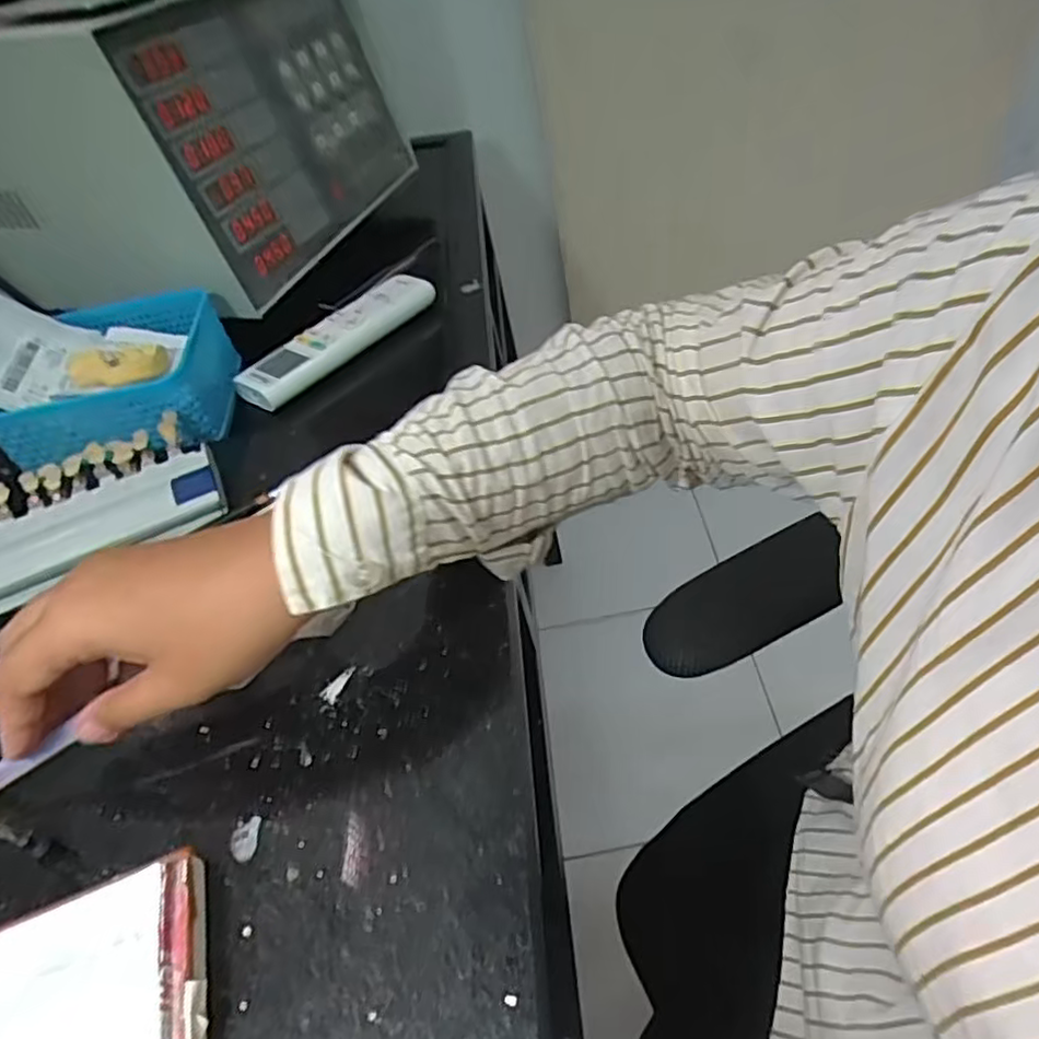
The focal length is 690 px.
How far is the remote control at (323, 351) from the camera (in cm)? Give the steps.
Opposite edges: (244, 400), (427, 280)
True size parallel to the image plane ≈ 17.5 cm
Size in pixels = √((427 - 244)² + (400 - 280)²) = 219 px
Distance = focal length × true size / size in pixels = 690 × 17.5 / 219 = 55.1 cm
